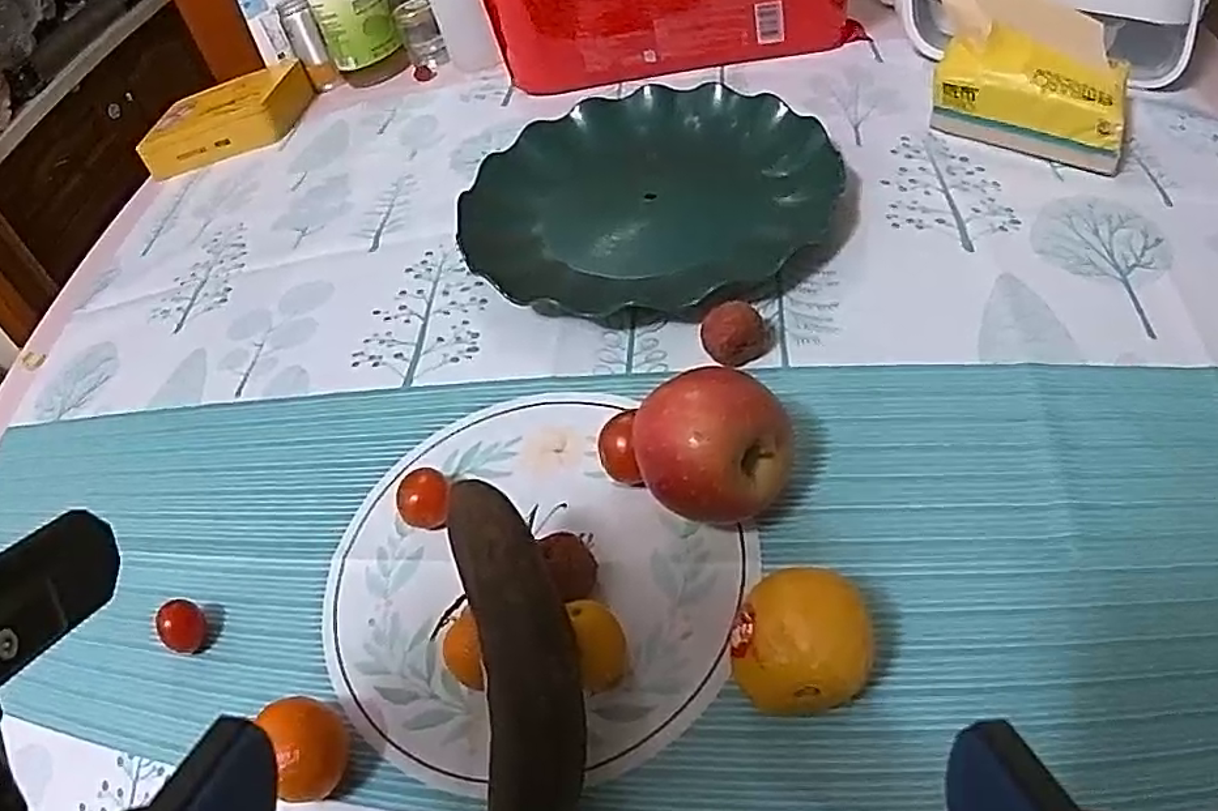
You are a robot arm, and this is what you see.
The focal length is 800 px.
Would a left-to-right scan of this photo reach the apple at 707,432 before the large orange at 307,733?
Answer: no
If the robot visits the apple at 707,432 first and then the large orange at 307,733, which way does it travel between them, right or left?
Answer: left
